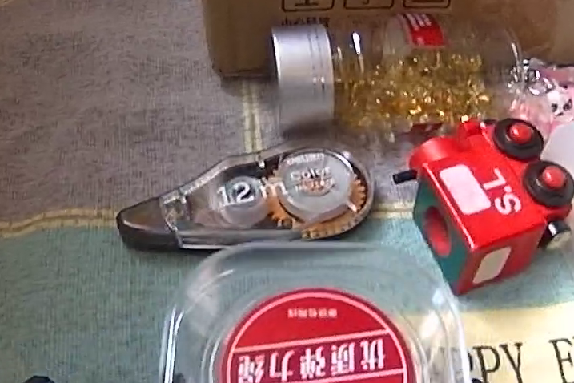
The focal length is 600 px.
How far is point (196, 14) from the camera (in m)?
0.27
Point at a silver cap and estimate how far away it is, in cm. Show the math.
Pixel: (301, 49)
Edges: (300, 26), (308, 127)
Span in pixels = sqrt((308 - 300)^2 + (127 - 26)^2) = 101 px
Real span: about 3.6 cm
Distance from the camera = focal length * real span / span in pixels = 600 * 3.6 / 101 = 21.4 cm
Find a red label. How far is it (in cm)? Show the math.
Pixel: (314, 370)
Edges: (220, 377), (414, 377)
Span in pixels = 414 - 220 = 194 px
Real span: about 4.4 cm
Distance from the camera = focal length * real span / span in pixels = 600 * 4.4 / 194 = 13.6 cm
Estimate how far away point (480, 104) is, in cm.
20.7
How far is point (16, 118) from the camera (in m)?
0.23
